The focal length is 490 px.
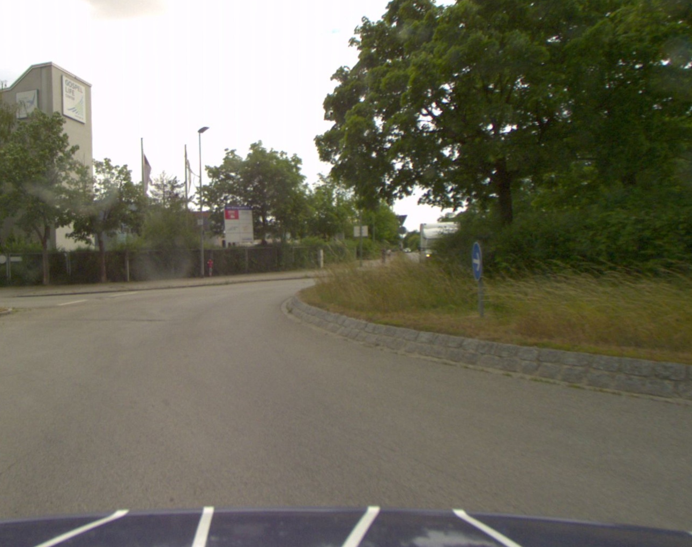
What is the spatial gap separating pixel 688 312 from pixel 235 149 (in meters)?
31.1

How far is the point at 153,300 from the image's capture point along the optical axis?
15.9 meters

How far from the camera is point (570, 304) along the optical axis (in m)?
7.17

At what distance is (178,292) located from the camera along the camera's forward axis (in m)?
19.2

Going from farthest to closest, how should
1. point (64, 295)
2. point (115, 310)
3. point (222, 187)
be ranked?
1. point (222, 187)
2. point (64, 295)
3. point (115, 310)

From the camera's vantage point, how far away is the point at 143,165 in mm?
26026

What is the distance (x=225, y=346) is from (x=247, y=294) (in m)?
6.42

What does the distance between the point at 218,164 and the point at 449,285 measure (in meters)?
25.0

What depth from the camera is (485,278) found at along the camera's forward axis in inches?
372

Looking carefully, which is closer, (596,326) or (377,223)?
(596,326)

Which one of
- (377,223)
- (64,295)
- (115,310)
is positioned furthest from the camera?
(377,223)

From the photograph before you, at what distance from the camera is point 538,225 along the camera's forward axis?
10326mm

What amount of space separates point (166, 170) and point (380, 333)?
5448cm

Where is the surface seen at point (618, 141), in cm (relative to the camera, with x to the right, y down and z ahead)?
(535, -277, 1218)

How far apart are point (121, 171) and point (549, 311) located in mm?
19696

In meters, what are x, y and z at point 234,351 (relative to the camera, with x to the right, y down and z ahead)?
(-1.85, 1.27, 7.74)

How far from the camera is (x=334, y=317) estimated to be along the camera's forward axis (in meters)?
8.86

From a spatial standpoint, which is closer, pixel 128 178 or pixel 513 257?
pixel 513 257

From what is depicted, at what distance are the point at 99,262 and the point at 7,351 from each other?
55.3 feet

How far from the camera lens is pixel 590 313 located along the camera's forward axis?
679cm

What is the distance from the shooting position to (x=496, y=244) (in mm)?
11446

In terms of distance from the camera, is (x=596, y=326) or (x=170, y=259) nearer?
(x=596, y=326)

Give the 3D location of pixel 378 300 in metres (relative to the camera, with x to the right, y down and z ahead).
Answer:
(0.44, 0.48, 9.36)
